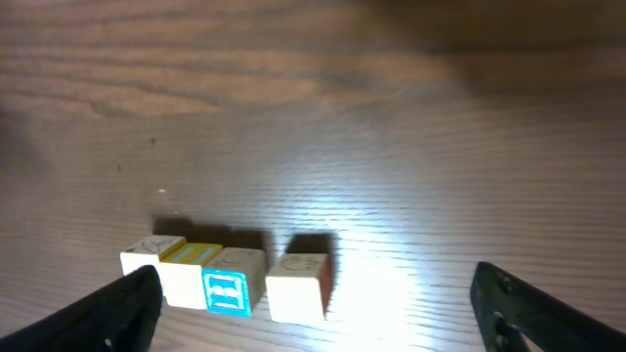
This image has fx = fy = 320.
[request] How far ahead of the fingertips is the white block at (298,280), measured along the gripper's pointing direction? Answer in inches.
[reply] 2.5 in
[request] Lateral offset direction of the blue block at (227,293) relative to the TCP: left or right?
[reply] Left
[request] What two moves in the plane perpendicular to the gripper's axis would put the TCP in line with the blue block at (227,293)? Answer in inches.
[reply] 2.0 in left; 2.9 in down
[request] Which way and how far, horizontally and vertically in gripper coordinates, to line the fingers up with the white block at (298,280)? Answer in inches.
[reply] 0.3 in left; 2.2 in down
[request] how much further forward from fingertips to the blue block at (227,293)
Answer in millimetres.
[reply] 72 mm
